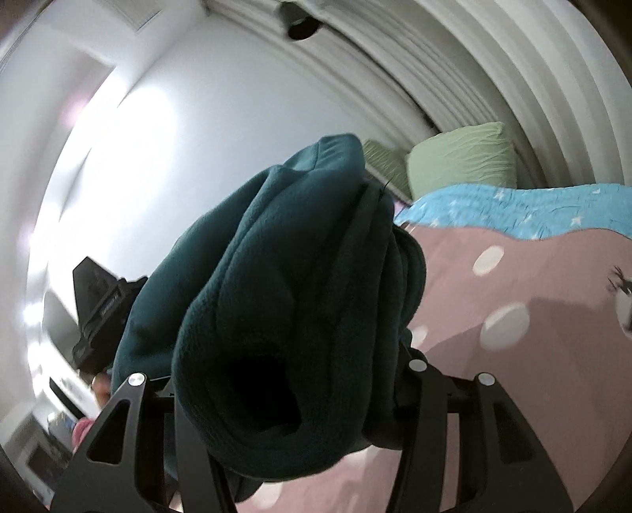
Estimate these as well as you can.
Prompt: How far is the spot at pixel (399, 167) away from the spot at pixel (342, 298)? Give it in cm. Answer in a sentence.
Response: The distance is about 126.4 cm.

Prompt: From the viewpoint of this shot, is the spot at pixel (281, 243) under 10 cm away?
Response: Yes

Prompt: is the spot at pixel (342, 298) more distant from the lens than the spot at pixel (172, 182)
Response: No

Prompt: By how much does the camera's distance to the spot at pixel (488, 103) exceed its distance to the spot at pixel (466, 326)? Give it in cm. Tell me briefly.
Response: 22.7 cm farther.

Prompt: am i right that the spot at pixel (399, 167) is further from camera than the spot at pixel (257, 167)
Response: No

Prompt: Give an estimate of the distance between the spot at pixel (172, 182) and the spot at pixel (281, 243). Give it in cm. Answer in a sentence.
Response: It comes to 159.9 cm.

